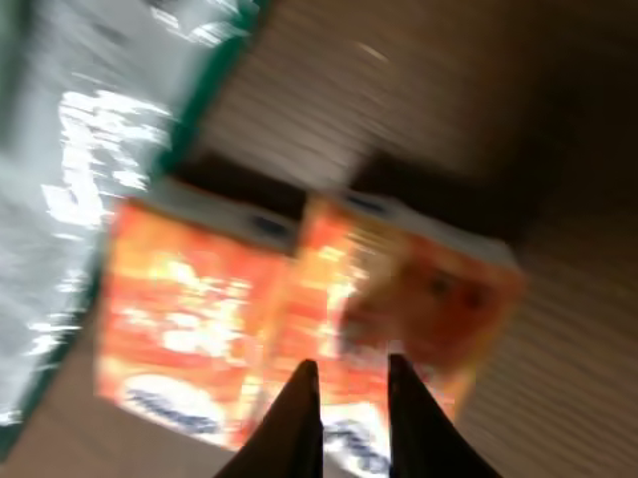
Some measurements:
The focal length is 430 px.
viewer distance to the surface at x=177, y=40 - 11 centimeters.
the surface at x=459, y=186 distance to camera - 11 centimeters.
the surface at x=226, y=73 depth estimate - 12 centimeters.
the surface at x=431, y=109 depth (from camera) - 11 centimeters.
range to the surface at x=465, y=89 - 11 centimeters.
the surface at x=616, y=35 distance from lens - 9 centimeters.
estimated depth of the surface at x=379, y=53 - 11 centimeters.
